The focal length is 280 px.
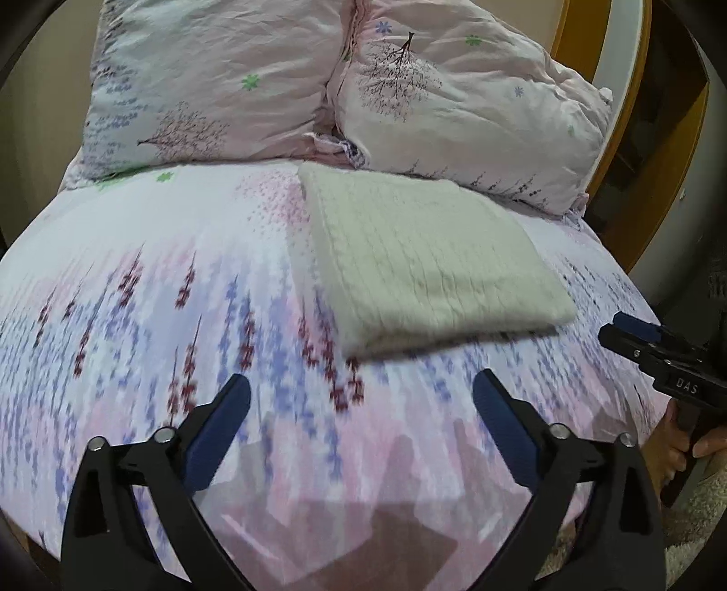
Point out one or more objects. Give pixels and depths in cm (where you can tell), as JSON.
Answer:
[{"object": "cream cable-knit sweater", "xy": [422, 259]}, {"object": "floral bed sheet", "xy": [159, 295], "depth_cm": 16.2}]

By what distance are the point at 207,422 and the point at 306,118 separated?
39.4 cm

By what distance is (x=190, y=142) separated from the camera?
0.913ft

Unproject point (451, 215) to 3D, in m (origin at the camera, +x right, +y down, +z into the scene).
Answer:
(0.077, -0.070, 0.232)

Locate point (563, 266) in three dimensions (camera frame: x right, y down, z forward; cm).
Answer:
(30.0, -4.4, 34.4)

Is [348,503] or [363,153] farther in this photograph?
[363,153]

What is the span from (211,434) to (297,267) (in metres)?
0.155

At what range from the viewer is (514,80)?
0.945 feet

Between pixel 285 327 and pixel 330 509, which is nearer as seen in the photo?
pixel 330 509

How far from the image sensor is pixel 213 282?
184 mm

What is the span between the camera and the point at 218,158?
315mm

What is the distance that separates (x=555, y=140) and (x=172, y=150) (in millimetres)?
587

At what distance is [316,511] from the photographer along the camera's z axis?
0.101 m

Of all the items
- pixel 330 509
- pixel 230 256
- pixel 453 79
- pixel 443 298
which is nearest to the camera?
pixel 330 509

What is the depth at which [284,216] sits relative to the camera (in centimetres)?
26.0

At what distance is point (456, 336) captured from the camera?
0.645 feet

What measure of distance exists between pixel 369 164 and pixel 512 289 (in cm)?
27.8

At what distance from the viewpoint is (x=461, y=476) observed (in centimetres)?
12.4
